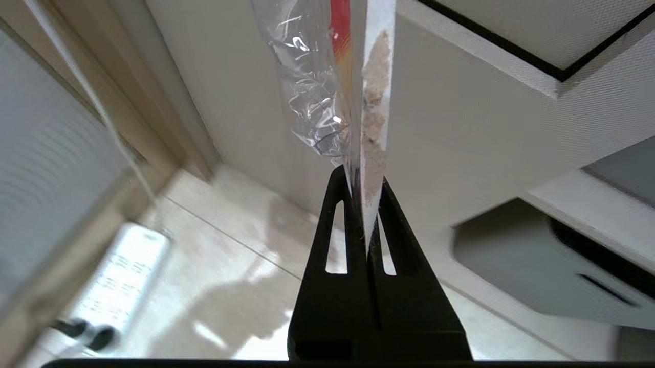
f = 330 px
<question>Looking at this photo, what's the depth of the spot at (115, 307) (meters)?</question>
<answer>0.582m.</answer>
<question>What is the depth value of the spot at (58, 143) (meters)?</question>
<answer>0.434m.</answer>
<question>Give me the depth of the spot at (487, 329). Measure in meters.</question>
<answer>0.672m.</answer>
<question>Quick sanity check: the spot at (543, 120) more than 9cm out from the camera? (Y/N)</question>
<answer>Y.</answer>
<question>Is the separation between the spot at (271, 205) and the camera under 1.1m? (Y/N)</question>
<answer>Y.</answer>
